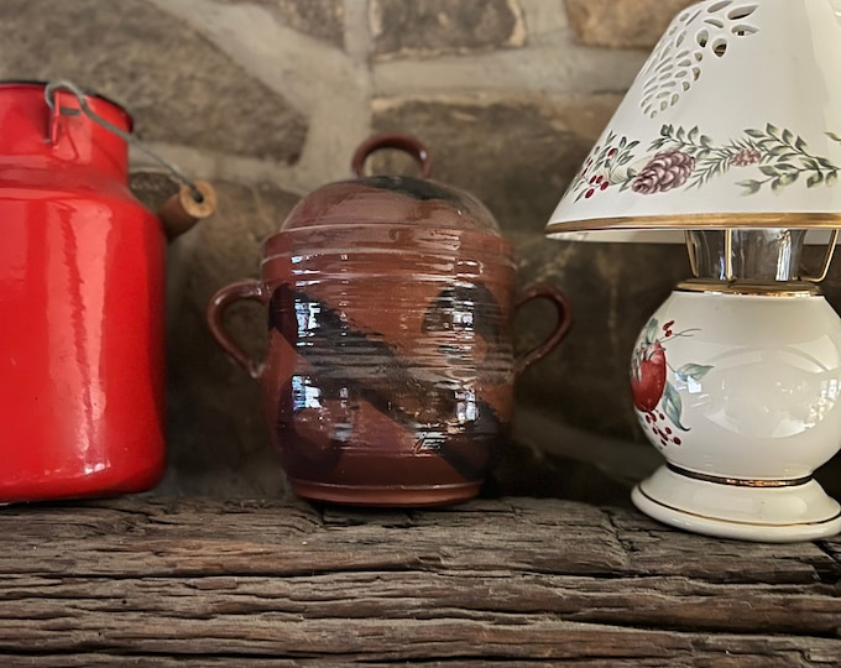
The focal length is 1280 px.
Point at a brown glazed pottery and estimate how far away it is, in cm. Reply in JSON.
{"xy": [386, 339], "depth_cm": 57.1}
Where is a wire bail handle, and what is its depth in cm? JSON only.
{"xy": [178, 203], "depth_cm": 63.8}
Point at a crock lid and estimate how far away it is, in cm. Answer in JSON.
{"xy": [392, 198], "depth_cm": 58.3}
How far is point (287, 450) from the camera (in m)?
0.591
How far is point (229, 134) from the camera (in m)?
0.702
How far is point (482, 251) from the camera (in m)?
0.589
